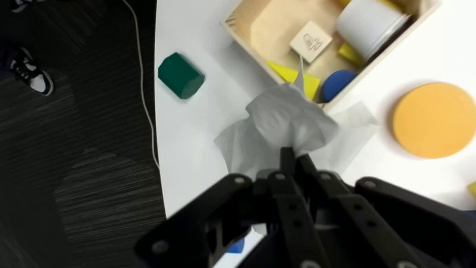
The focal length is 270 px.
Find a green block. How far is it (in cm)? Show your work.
Position in the image: (180, 76)
Opposite edges: (163, 60), (196, 91)
Span in the image = √((196 − 163)² + (91 − 60)²) = 45 px
Actual span ≈ 5.2 cm
Depth = focal length × actual span / span in the image = 270 × 5.2 / 45 = 31.2 cm
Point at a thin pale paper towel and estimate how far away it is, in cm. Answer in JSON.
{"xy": [290, 119], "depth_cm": 17.0}
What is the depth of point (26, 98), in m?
1.317
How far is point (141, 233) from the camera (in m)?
1.287
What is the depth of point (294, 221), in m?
0.090
